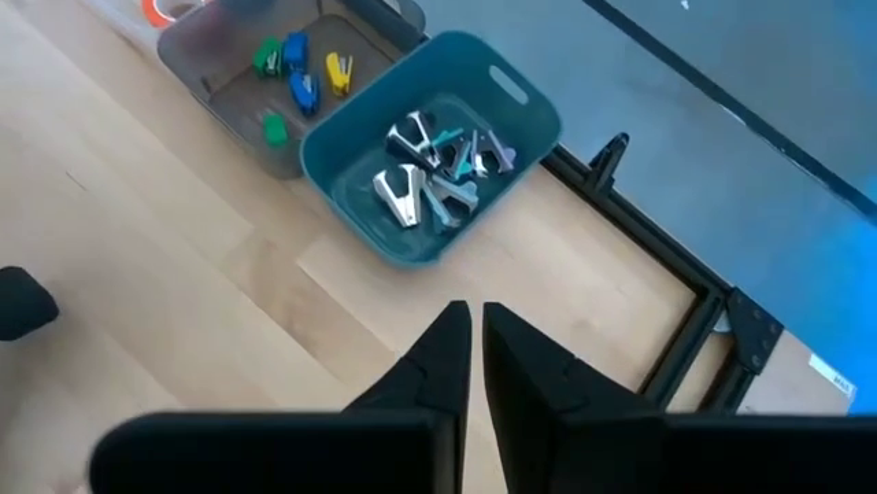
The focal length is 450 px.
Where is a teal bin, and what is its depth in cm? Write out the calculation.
Pixel: (452, 81)
Opposite edges: (347, 223), (508, 64)
Apparent span = sqrt((508 - 347)^2 + (223 - 64)^2) = 226 px
Real span ≈ 20.5 cm
Depth = focal length * real span / apparent span = 450 * 20.5 / 226 = 40.8 cm
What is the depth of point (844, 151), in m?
1.656
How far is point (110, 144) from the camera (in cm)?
40.2
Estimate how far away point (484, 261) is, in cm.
42.4
